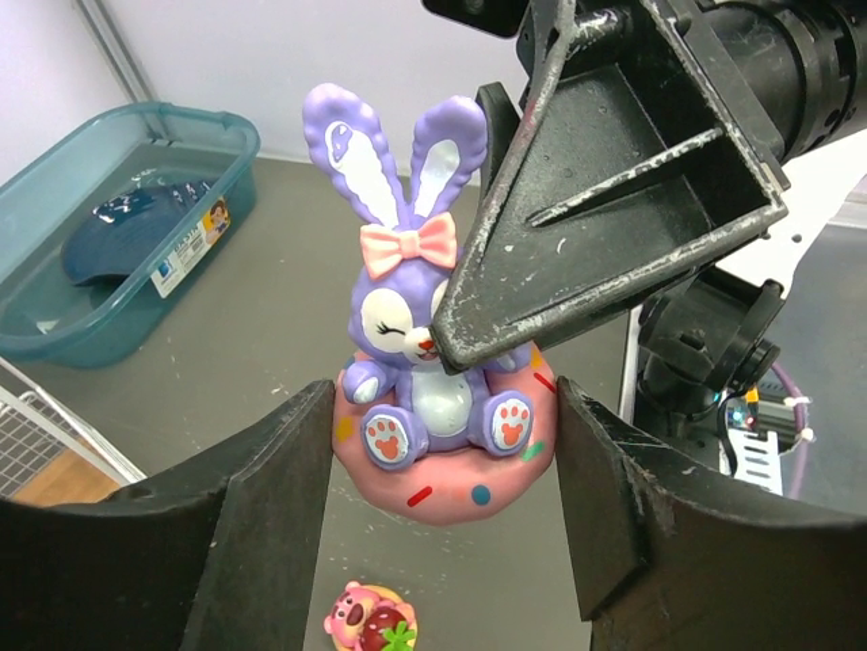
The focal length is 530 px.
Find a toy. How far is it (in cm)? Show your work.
Position in the image: (369, 617)
Endpoints: (327, 615), (415, 615)
Span in the image = 415 - 327 = 88 px
Actual span ≈ 6.1 cm
Depth = focal length × actual span / span in the image = 530 × 6.1 / 88 = 36.7 cm
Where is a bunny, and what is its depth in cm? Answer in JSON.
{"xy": [443, 412], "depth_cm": 12.5}
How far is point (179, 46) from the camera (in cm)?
70.7
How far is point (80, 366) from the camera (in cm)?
52.0
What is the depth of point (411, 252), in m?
0.117
